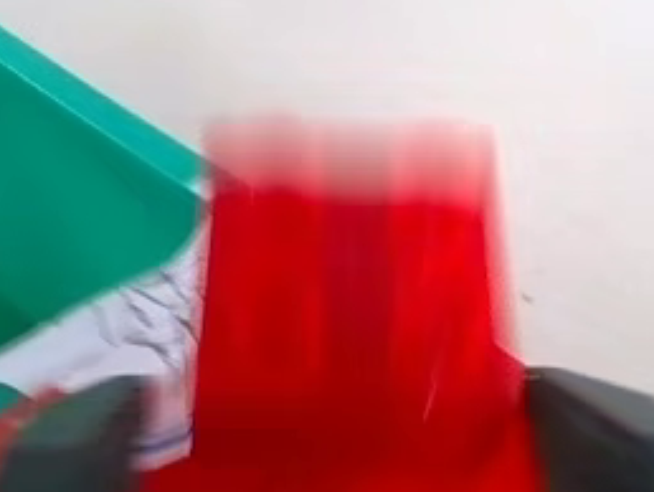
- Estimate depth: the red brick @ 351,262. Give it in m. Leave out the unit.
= 0.103
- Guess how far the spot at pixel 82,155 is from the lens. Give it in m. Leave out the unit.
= 0.216
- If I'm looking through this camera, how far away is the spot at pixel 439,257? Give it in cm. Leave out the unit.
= 10.4
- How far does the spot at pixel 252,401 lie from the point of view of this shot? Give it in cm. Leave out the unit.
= 9.7
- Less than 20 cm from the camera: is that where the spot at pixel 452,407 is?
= yes
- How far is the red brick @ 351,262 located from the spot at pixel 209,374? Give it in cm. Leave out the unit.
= 1.9
